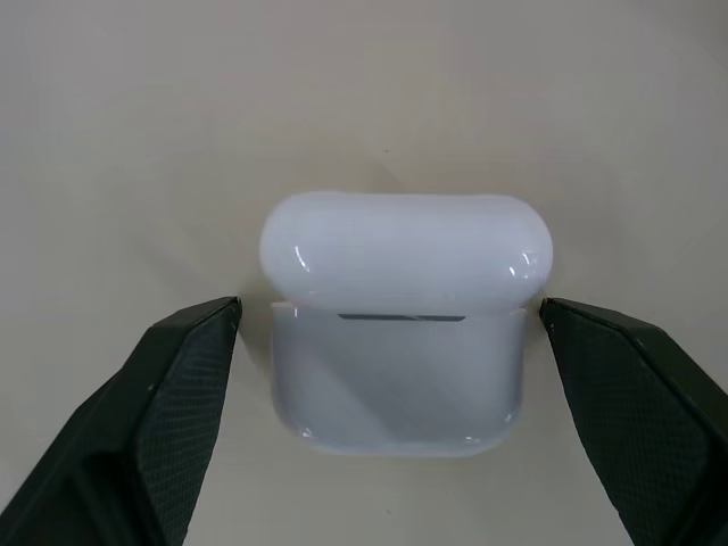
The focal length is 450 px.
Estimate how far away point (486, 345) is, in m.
0.087
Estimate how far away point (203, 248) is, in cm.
10.0
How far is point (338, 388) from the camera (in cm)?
9.0
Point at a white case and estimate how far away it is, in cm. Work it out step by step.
Position in the image: (402, 323)
Edge pixels: (402, 453), (406, 194)
Apparent span = sqrt((406 - 402)**2 + (453 - 194)**2) = 259 px
Real span ~ 5.1 cm
Depth = focal length * real span / apparent span = 450 * 5.1 / 259 = 8.9 cm
